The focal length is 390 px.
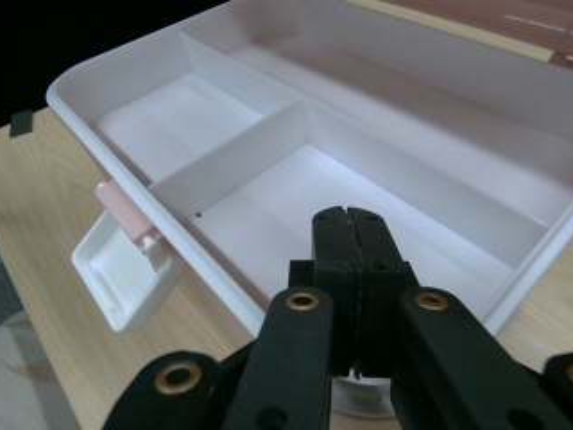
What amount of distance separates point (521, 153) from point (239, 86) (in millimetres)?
138

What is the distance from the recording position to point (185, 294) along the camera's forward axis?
0.846ft

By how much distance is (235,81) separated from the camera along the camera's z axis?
0.204 meters

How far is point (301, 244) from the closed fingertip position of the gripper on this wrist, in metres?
0.029

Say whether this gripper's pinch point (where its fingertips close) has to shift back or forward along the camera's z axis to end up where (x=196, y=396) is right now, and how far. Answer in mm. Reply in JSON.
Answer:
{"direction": "back", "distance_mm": 60}

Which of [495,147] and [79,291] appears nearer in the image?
[495,147]

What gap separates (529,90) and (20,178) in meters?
0.399

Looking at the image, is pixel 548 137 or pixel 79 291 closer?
pixel 548 137

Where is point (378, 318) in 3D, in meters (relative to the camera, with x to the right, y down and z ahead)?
(0.017, 0.019, 0.072)

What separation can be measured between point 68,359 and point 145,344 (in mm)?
46

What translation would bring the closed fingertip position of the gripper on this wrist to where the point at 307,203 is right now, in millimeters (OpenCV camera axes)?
(-8, -11, 44)

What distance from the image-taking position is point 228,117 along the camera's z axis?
201 millimetres

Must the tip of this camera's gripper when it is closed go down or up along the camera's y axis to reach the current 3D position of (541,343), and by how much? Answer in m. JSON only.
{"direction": "down", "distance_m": 0.064}

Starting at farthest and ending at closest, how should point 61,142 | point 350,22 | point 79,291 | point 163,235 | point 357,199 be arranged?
point 61,142 → point 79,291 → point 350,22 → point 357,199 → point 163,235

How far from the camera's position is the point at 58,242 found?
30.4 centimetres

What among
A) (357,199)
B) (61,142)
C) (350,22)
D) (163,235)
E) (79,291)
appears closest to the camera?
(163,235)

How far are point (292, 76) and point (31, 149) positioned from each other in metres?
0.304

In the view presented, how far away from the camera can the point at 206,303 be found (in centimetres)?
25.1

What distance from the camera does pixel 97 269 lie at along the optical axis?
0.496 ft

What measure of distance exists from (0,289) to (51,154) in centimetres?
91.0

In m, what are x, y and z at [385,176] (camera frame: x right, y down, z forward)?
(0.039, -0.015, 0.149)

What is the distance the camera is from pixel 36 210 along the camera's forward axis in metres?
0.331

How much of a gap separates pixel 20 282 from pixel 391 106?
0.275m

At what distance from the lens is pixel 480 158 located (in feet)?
0.524

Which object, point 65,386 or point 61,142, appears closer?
point 65,386

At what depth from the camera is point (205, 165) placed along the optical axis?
149 millimetres

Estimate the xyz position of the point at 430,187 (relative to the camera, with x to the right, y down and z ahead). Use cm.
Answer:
(4.8, -0.9, 12.6)
